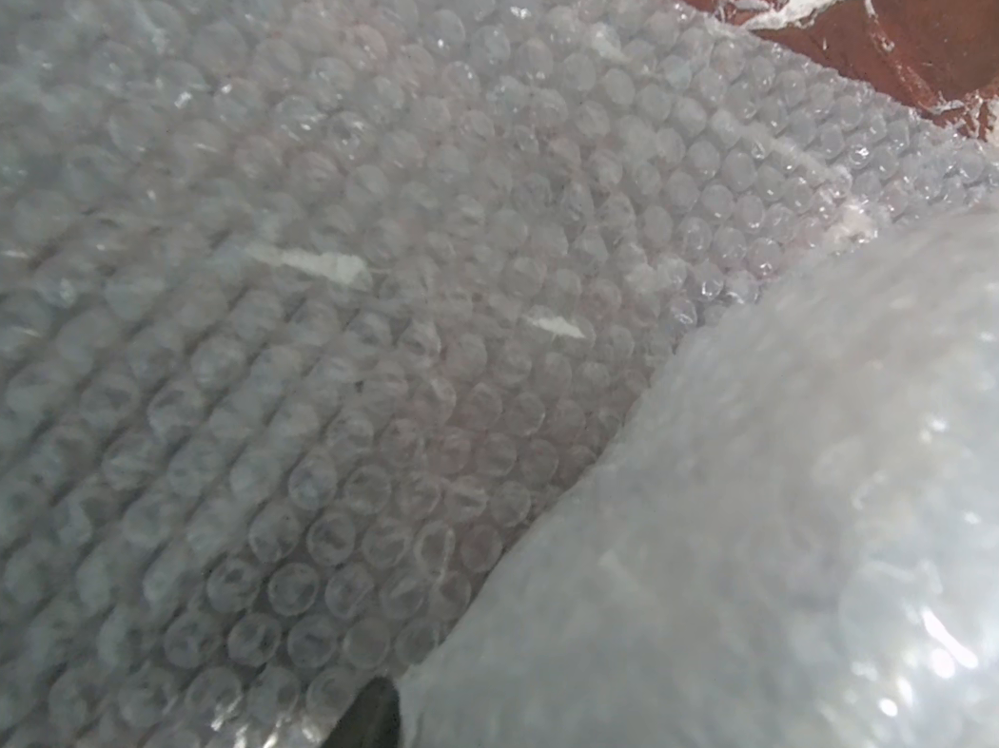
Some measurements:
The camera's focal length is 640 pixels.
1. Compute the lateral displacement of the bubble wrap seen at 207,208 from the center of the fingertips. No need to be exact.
Left: 68 millimeters.
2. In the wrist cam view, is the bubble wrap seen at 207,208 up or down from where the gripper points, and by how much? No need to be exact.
Up: 53 millimeters.
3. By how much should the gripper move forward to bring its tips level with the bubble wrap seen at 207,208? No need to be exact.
Approx. 58 millimeters.
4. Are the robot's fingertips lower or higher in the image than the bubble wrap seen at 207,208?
Lower.
